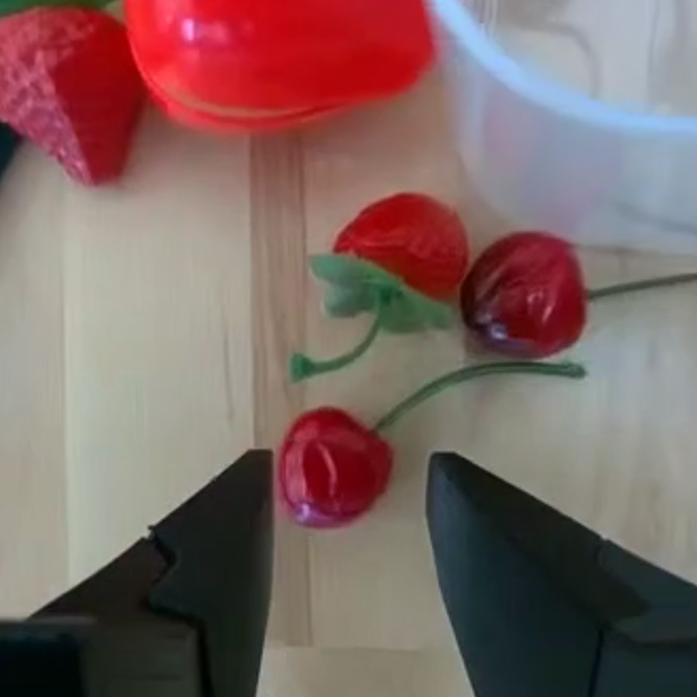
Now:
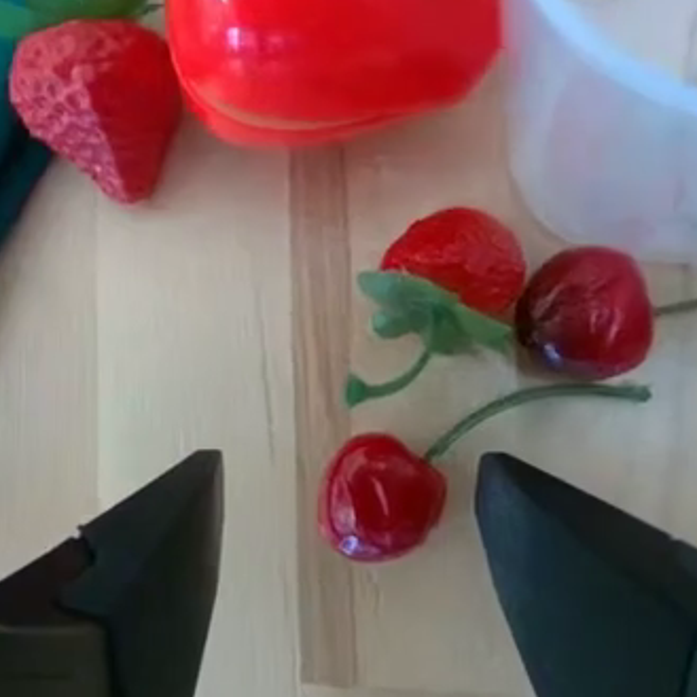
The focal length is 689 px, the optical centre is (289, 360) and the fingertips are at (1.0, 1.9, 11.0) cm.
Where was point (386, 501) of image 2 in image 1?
[336, 471]
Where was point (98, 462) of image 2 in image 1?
[66, 438]
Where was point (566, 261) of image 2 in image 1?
[506, 246]
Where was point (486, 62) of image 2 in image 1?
[426, 58]
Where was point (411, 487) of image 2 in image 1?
[360, 458]
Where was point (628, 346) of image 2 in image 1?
[561, 327]
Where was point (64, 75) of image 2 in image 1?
[28, 61]
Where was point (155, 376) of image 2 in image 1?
[120, 353]
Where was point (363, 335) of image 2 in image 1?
[317, 313]
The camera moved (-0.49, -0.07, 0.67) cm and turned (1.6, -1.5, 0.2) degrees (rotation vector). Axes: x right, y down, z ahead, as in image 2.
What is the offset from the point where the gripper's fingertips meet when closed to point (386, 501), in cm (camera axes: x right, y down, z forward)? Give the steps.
Same point in image 1: (336, 471)
Lens distortion: small
Corrected for the turn = (336, 471) rotated by (-1.6, 1.5, -0.2) degrees = (355, 491)
Parallax in x = 355 - 386 = -31 px
Pixels from centre = 355 - 289 = 66 px
Depth = (focal length × move right - pixels from centre × move ahead) / parallax = (689 × (-0.49) - 66 × 0.67) / (-31) = (-337.61 - 44.22) / (-31) = -381.83 / (-31) = 12.3 cm
Right of the camera = (x - centre x) × depth / focal length = (386 - 289) × 12.3 / 689 = 1.7 cm
Down from the camera = (y - centre y) × depth / focal length = (501 - 360) × 12.3 / 689 = 2.5 cm
From the fingertips = (right, down, depth) - fingertips = (1.7, 2.5, 12.3) - (1.0, 1.9, 11.0) = (0.7, 0.6, 1.3) cm
If I closed now, would that point be between the fingertips? maybe
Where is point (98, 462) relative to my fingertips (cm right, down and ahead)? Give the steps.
Same point in image 1: (66, 438)
Lens distortion: small
Corrected for the turn = (66, 438) rotated by (-1.6, 1.5, -0.2) degrees = (85, 458)
Parallax in x = 85 - 98 = -13 px
Pixels from centre = 85 - 289 = -204 px
Depth = (focal length × move right - pixels from centre × move ahead) / parallax = (689 × (-0.49) - (-204) × 0.67) / (-13) = (-337.61 - (-136.68)) / (-13) = -200.93 / (-13) = 15.5 cm
Right of the camera = (x - centre x) × depth / focal length = (98 - 289) × 15.5 / 689 = -4.3 cm
Down from the camera = (y - centre y) × depth / focal length = (462 - 360) × 15.5 / 689 = 2.3 cm
From the fingertips = (right, down, depth) - fingertips = (-4.3, 2.3, 15.5) - (1.0, 1.9, 11.0) = (-5.3, 0.4, 4.5) cm
If I closed now, would that point be between the fingertips? no
